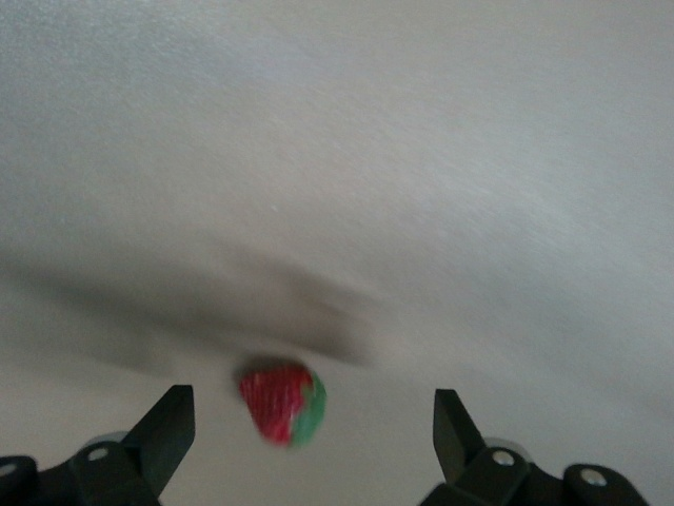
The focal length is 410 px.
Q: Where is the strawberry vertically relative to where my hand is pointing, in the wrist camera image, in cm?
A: up: 0.6 centimetres
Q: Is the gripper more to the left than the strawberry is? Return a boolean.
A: false
